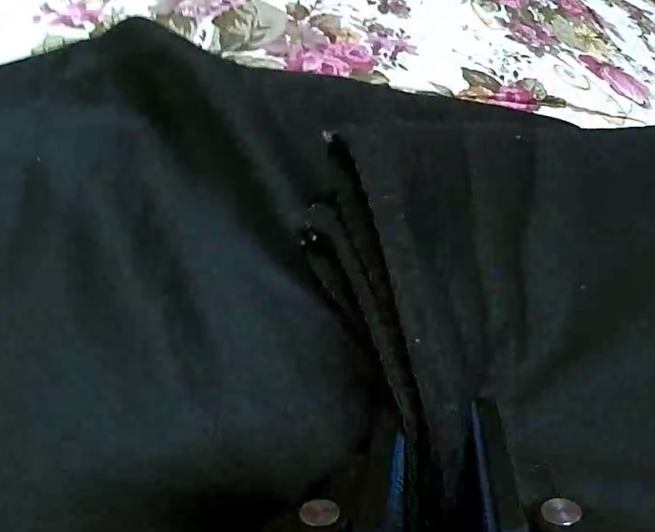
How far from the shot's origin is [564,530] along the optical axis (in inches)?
2.57

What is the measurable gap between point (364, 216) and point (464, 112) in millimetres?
73

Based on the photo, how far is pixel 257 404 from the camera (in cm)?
12.7

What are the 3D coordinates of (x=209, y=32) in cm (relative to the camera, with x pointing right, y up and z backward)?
(-7.1, 12.8, -26.1)

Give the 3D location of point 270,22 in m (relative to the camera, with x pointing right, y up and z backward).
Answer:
(-0.039, 0.141, -0.275)

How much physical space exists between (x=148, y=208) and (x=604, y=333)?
0.486ft

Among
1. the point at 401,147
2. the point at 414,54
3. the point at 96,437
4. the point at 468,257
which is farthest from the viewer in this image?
the point at 414,54

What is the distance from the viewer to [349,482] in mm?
85

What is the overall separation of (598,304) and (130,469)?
5.73 inches

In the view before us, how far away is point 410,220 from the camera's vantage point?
0.486 ft

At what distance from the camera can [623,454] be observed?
0.12 meters

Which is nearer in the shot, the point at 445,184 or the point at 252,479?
the point at 252,479

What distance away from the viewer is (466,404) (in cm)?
12.0

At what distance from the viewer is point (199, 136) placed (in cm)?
16.4

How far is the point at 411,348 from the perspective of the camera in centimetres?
12.4

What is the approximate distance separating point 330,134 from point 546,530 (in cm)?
13.8

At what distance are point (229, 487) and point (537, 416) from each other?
8.4 centimetres

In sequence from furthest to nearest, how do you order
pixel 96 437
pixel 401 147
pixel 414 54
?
pixel 414 54 → pixel 401 147 → pixel 96 437

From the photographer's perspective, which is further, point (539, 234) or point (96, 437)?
point (539, 234)

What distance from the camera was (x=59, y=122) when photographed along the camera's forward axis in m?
0.16

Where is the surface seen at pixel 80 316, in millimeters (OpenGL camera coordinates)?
(-71, -14, -133)

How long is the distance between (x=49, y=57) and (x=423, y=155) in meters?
0.16

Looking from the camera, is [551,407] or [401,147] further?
[401,147]
